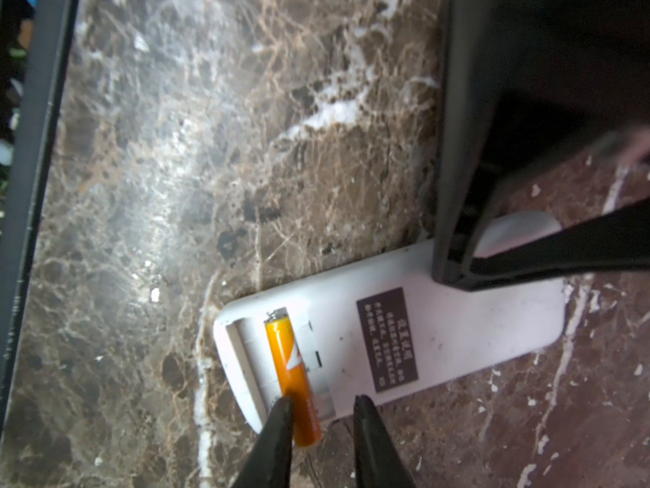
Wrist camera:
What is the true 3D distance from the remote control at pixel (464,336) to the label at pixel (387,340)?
approximately 1.2 inches
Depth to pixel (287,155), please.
approximately 4.0 inches
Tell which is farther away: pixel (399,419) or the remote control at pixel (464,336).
pixel (399,419)
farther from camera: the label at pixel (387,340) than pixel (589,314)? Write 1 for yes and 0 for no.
0
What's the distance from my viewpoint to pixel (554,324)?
approximately 4.3 inches
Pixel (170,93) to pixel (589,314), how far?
approximately 7.8 inches
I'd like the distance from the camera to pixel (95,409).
approximately 4.4 inches
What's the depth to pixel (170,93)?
approximately 3.6 inches
